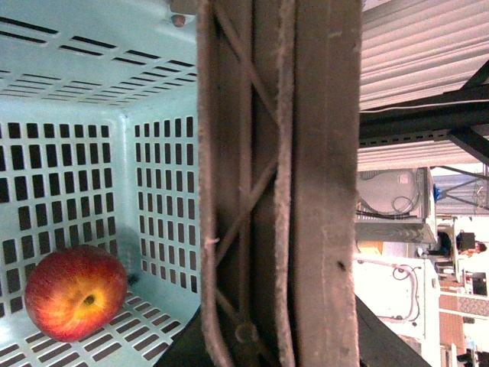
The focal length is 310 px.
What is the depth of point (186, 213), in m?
0.296
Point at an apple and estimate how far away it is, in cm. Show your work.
Position in the image: (77, 287)
Opposite edges: (51, 254), (100, 327)
Apparent size = √((100 − 51)² + (327 − 254)²) = 88 px
Actual size ≈ 7.5 cm
Depth = focal length × actual size / apparent size = 310 × 7.5 / 88 = 26.4 cm
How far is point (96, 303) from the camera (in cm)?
25.2
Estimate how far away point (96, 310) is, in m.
0.252
